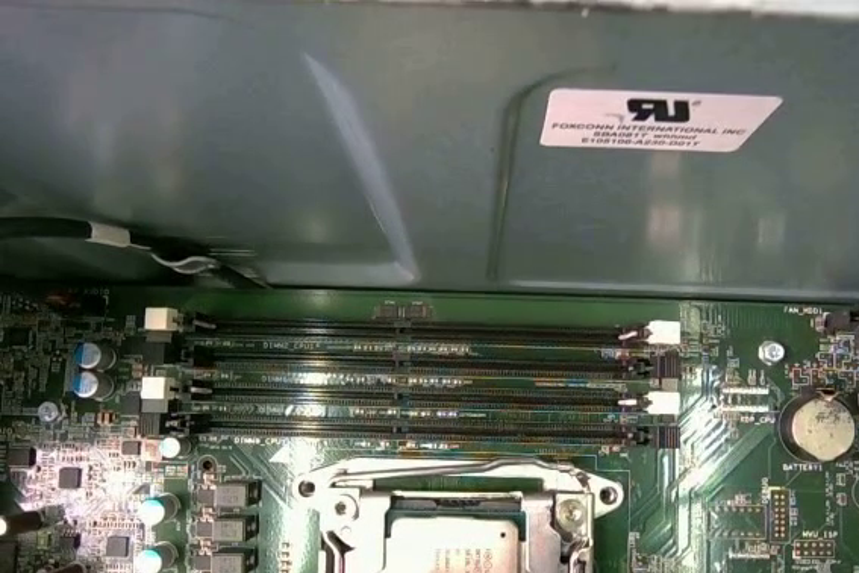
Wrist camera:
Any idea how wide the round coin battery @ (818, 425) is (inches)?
0.9
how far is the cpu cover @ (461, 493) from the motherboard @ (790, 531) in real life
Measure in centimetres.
10.5
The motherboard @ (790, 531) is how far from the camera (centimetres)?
18.8
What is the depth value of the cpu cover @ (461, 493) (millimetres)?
181
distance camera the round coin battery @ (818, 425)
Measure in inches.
7.3
